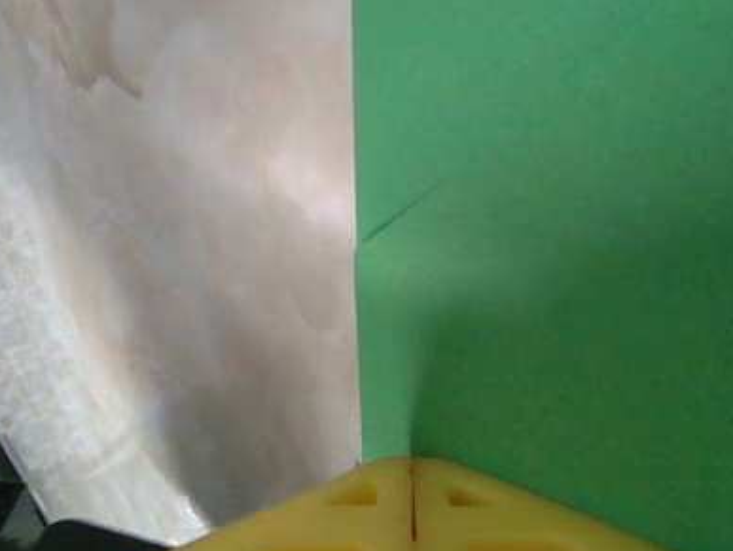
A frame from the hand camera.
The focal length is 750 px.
From where the picture was taken, the point at [504, 99] is about 6.6 cm away.
In the real scene, the point at [561, 205] and the point at [50, 266] are separated by 20.1 cm, point to point.
The range from the camera to the point at [50, 266] is 23.1 cm.
Between the point at [550, 4] and the point at [194, 527], the more distant from the lens is the point at [194, 527].
By my estimate, the point at [561, 205] is 6.6 cm from the camera.
